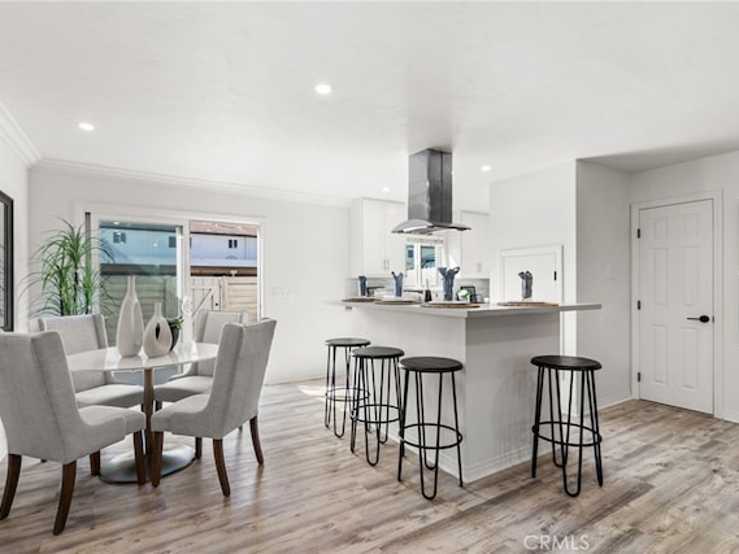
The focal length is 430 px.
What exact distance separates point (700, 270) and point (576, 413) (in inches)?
68.6

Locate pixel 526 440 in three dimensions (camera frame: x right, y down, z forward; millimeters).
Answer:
(1084, 1129, 2954)

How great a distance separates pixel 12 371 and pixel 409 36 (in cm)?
250

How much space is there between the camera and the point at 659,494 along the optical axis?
2.44 metres

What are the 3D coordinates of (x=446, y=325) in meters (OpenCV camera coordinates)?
(0.51, 0.32, 2.85)

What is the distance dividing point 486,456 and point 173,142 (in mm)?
3329

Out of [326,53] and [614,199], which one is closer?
[326,53]

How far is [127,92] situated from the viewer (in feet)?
8.45

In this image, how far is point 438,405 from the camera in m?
2.77

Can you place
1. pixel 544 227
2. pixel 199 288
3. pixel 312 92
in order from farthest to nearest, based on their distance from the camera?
pixel 199 288 > pixel 544 227 > pixel 312 92

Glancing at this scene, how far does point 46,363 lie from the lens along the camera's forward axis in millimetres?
2052

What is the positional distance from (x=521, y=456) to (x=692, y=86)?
2.53 m

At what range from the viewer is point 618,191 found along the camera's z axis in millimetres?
4364

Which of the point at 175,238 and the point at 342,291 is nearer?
the point at 175,238

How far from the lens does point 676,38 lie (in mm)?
2023

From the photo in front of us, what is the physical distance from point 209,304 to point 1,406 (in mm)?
3922

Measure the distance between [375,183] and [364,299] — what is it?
1690 mm

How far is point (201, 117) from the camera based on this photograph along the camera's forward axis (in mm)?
2962

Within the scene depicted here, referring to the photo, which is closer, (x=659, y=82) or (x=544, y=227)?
(x=659, y=82)

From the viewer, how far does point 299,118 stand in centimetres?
299

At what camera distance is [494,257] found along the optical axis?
483 centimetres

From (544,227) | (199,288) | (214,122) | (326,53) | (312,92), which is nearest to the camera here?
(326,53)

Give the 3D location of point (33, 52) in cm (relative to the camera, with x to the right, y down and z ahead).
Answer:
(-165, -110, 211)
